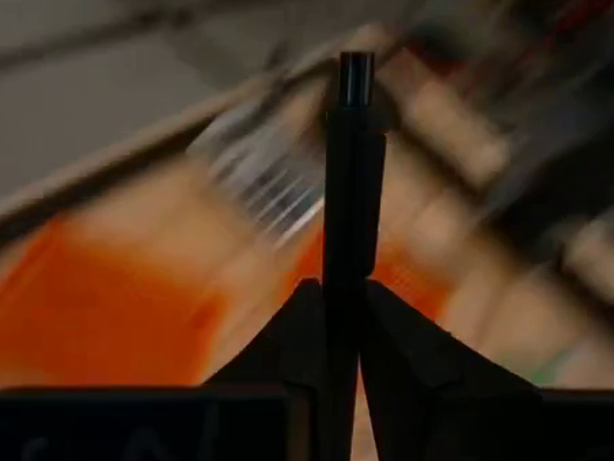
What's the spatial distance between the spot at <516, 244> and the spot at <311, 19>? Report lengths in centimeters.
201.5 centimeters or so.
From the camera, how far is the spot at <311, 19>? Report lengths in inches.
89.6 inches or so.
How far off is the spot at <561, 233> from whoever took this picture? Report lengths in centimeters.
Close to 59.9 centimeters.
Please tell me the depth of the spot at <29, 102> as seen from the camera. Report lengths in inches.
Close to 53.4 inches.
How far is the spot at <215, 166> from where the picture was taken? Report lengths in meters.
0.460 meters or so.
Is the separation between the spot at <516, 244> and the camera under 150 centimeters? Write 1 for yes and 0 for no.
1
